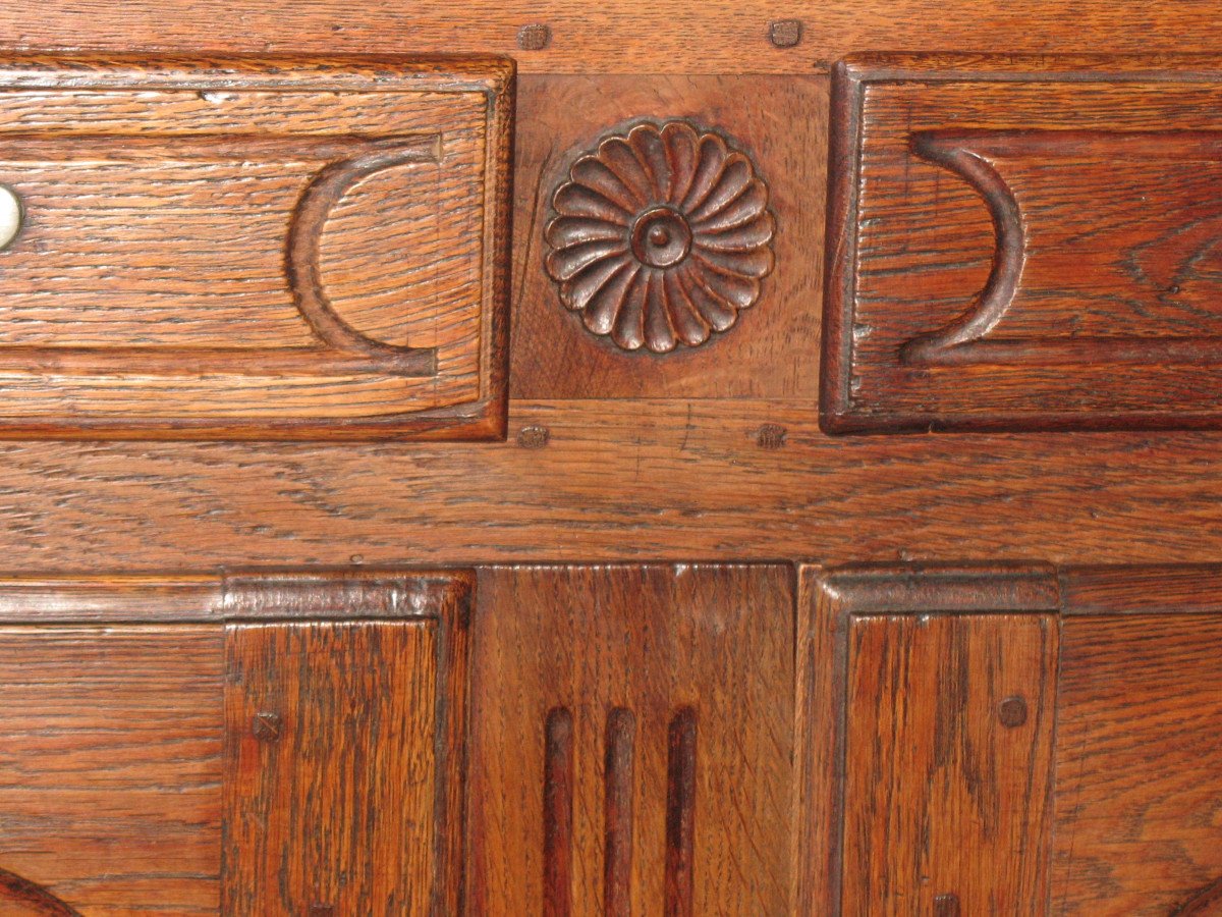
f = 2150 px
Q1. Quick one: depth of the carved arc groove at (1002, 251)?
(A) 1214 millimetres
(B) 750 millimetres
(C) 1966 millimetres
A1. B

Q2. Work out how far point (202, 347) is from the camera's viewpoint.
(A) 729 millimetres
(B) 2300 millimetres
(C) 1070 millimetres
(D) 1569 millimetres
A2. A

Q3. Does point (831, 465) lie beyond 1000 millimetres of the camera?
(A) Yes
(B) No
A3. B

